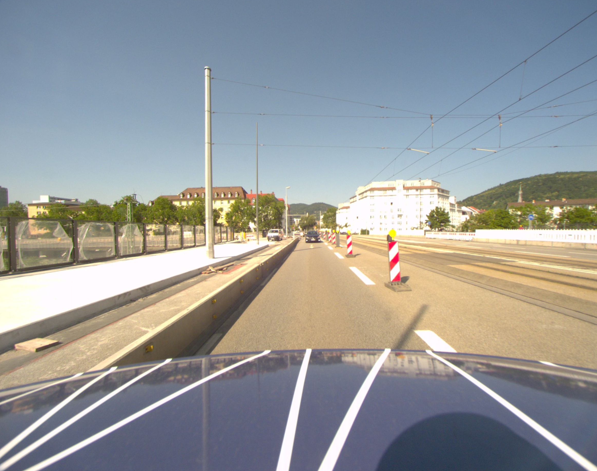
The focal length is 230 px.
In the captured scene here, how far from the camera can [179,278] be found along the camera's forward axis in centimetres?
799

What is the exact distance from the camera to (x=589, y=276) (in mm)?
6209

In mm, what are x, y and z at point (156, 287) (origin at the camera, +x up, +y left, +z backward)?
(-1472, 4030, -6852)

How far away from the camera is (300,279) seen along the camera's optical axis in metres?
7.88

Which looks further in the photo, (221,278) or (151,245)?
(151,245)

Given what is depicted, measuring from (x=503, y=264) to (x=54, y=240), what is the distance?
16.8 m

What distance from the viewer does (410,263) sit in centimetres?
1013

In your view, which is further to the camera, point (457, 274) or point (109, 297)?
point (457, 274)

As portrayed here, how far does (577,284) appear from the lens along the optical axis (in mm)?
5451

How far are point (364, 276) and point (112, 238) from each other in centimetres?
1206

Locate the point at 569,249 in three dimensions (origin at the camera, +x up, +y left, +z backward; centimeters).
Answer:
(-101, -2039, -1663)

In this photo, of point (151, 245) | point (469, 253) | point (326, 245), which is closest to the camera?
point (469, 253)

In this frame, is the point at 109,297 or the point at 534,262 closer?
the point at 109,297

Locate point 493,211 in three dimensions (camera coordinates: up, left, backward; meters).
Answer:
(8.01, -64.87, -74.81)

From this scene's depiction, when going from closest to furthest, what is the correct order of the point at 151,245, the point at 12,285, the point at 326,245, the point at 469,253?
the point at 12,285, the point at 469,253, the point at 326,245, the point at 151,245

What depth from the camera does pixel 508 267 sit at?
25.9 feet

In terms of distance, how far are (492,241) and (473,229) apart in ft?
216

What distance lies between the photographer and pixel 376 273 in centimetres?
846

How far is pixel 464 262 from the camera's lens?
9299 mm

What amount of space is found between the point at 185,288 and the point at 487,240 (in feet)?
97.5

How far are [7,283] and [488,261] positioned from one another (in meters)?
16.4

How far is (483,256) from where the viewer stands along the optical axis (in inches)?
428

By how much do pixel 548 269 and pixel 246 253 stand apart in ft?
47.9
